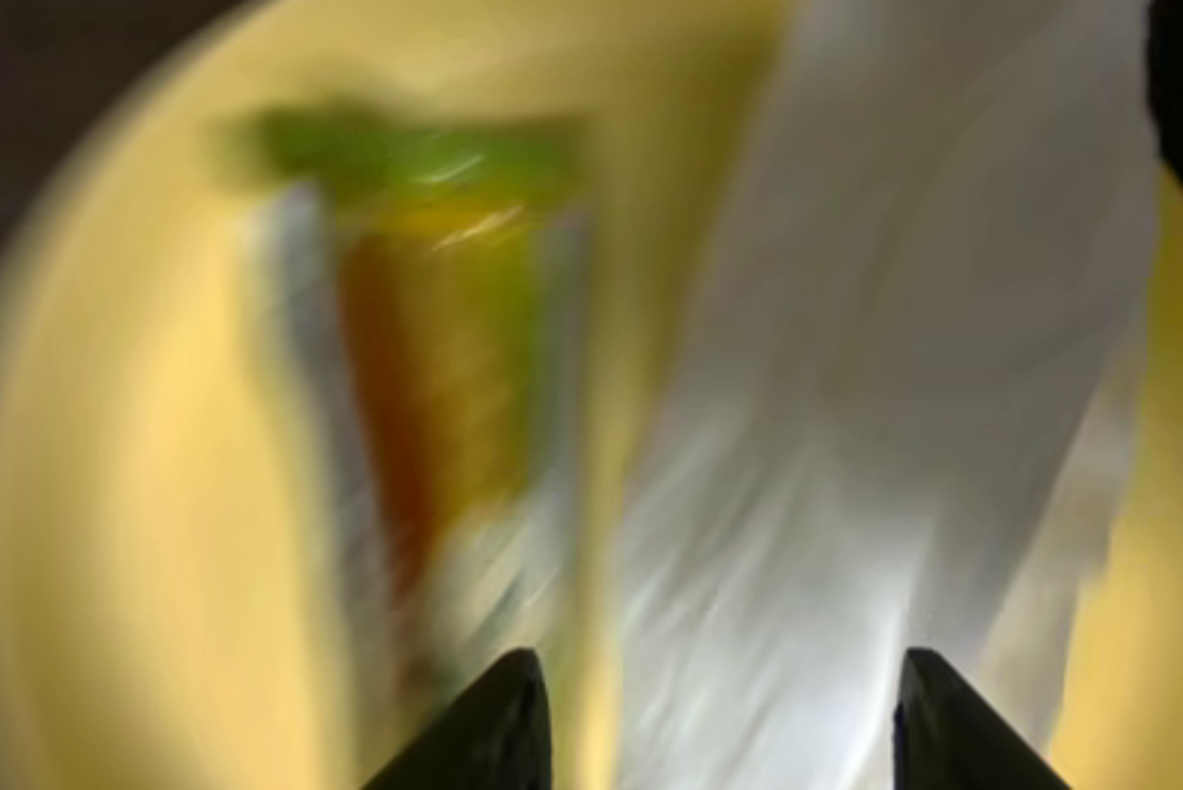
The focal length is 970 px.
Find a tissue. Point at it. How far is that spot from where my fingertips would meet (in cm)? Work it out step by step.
Where the fingertips would meet: pixel (707, 736), depth ≈ 9.5 cm
Tissue: pixel (868, 386), depth ≈ 13.7 cm
Forward = object depth - fingertip depth = 13.7 - 9.5 = 4.2 cm
Right of the fingertips ≈ 2.3 cm
Down from the fingertips ≈ -3.4 cm
Total distance = √(forward² + right² + down²) = √(4.2² + 2.3² + (-3.4)²) = 5.9 cm
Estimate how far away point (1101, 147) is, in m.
0.136
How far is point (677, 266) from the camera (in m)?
0.146
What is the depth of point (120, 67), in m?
0.152
